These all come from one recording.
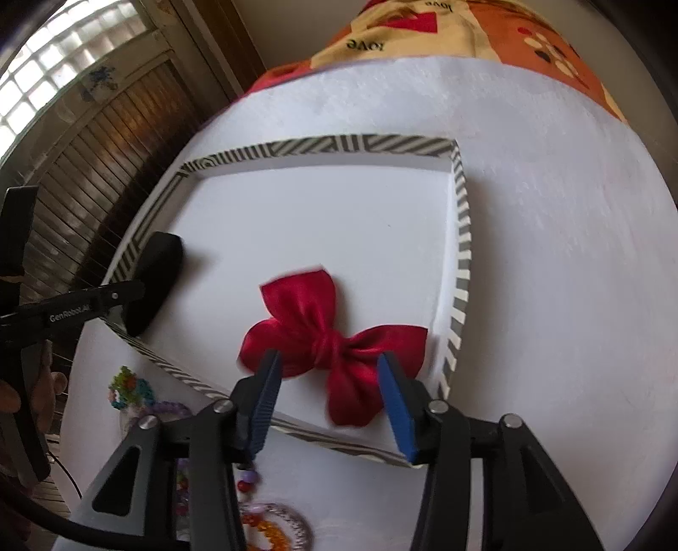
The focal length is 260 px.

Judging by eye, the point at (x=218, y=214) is 25.1 cm from the camera.
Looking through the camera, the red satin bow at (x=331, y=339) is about 14.0 cm away.
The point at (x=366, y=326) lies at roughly 15.9 cm from the camera.
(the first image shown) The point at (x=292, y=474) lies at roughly 12.8 cm from the camera.
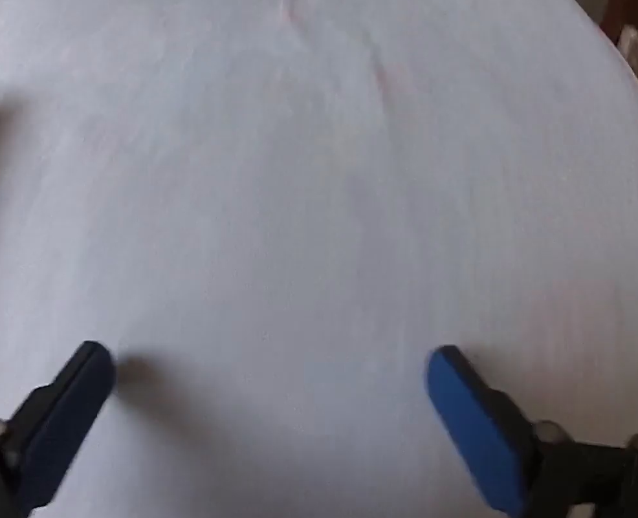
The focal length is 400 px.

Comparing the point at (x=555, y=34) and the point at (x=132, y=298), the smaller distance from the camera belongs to the point at (x=132, y=298).
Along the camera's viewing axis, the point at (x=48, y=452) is 6.2 cm out.
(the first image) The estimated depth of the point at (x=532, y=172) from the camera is 16.9 cm.
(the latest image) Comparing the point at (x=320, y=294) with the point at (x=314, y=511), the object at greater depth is the point at (x=320, y=294).
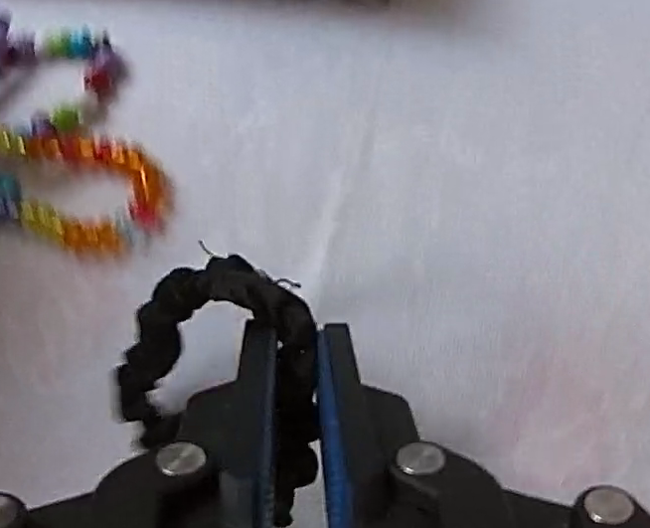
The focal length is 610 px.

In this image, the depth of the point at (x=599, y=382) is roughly 15.7 cm.
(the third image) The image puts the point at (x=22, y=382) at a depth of 17.0 cm.
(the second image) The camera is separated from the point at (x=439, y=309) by 12.7 cm.
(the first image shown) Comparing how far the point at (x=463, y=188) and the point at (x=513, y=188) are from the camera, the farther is the point at (x=513, y=188).
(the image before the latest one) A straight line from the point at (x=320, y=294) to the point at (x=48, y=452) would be 9.0 cm long.
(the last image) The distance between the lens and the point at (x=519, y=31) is 20.1 cm.
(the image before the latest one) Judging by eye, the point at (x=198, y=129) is 14.4 cm from the camera.
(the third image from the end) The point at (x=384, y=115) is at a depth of 21.9 cm.
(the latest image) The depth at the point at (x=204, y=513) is 7.6 cm.
